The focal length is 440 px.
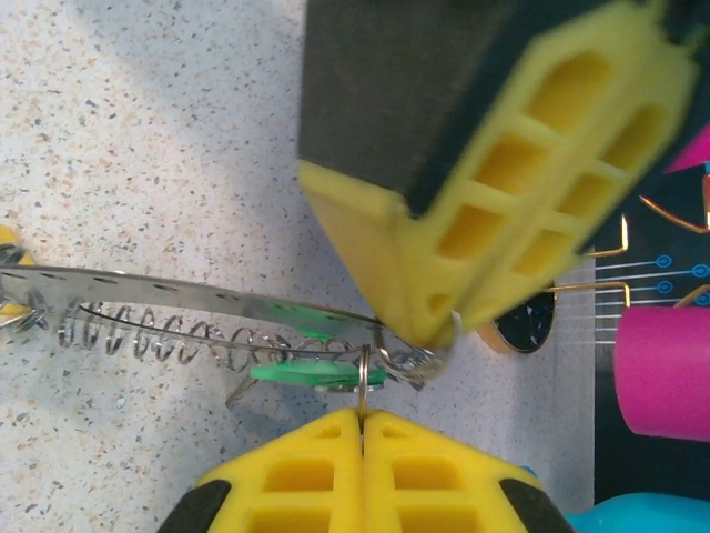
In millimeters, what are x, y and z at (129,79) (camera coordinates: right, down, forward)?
(-124, -104, 234)

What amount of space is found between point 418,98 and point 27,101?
228 millimetres

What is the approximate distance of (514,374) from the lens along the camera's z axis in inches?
17.84

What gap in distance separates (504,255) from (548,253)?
0.043ft

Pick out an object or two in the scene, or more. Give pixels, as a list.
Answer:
- flat metal band (200,290)
- wire coil (166,333)

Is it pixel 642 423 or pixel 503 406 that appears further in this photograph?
pixel 503 406

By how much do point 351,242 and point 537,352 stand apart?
0.479m

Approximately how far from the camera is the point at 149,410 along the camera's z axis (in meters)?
0.220

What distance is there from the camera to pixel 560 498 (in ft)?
1.598

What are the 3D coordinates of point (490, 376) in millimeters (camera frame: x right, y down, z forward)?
(132, 104, 425)

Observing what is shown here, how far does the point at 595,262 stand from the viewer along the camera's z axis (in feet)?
2.100

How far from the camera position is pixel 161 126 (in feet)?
0.796

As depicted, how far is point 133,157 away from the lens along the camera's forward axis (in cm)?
23.1

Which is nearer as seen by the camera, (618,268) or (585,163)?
(585,163)

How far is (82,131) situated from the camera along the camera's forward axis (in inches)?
8.49

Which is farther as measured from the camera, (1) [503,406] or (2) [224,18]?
(1) [503,406]

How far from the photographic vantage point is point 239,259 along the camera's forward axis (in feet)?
0.867
